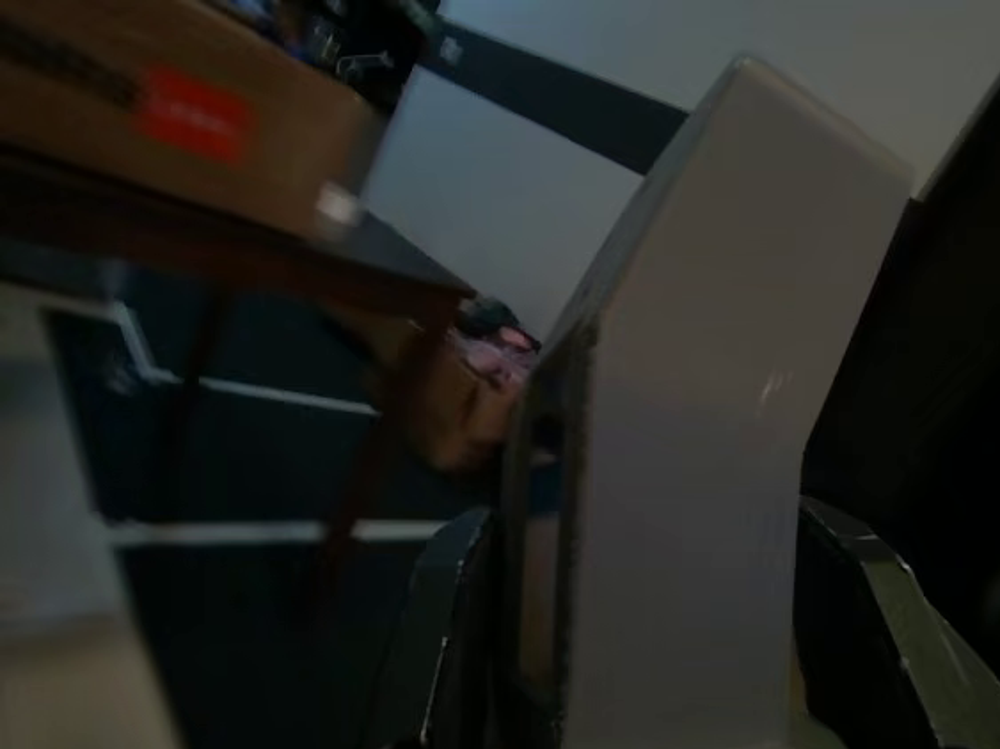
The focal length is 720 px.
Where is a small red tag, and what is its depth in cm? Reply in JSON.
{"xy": [196, 116], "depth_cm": 71.9}
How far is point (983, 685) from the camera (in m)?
0.07
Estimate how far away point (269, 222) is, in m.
0.84
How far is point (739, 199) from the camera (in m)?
0.08
